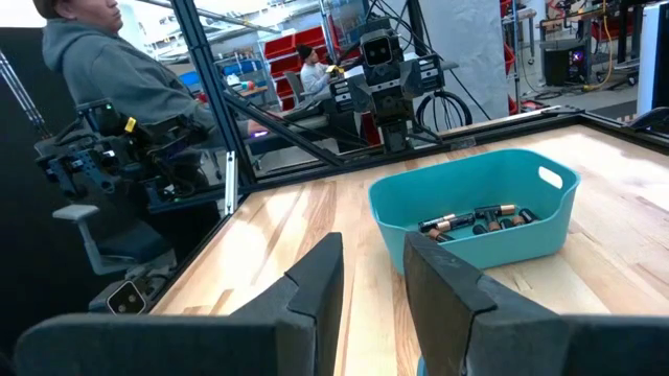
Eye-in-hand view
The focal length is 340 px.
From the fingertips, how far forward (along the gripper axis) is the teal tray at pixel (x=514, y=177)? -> about 314 millimetres
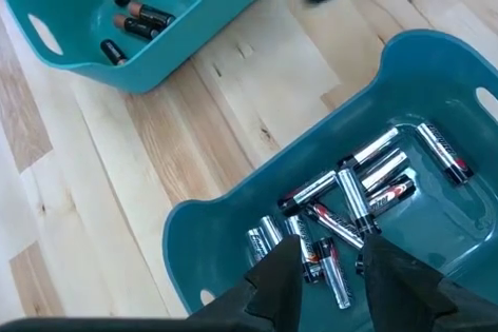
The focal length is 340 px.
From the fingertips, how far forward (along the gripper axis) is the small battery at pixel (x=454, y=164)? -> about 125 millimetres
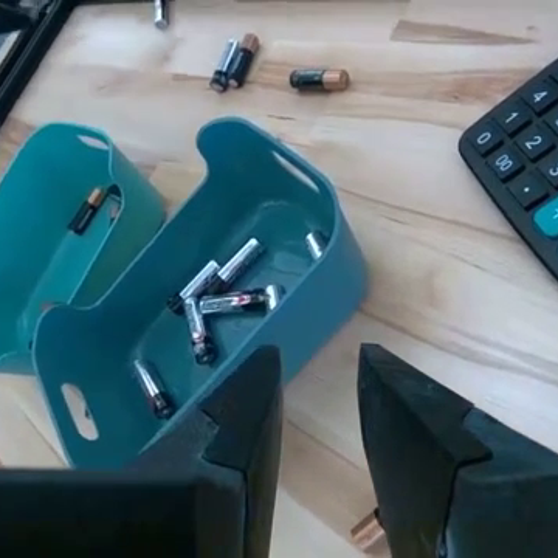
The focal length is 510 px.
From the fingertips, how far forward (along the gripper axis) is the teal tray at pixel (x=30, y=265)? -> about 353 millimetres
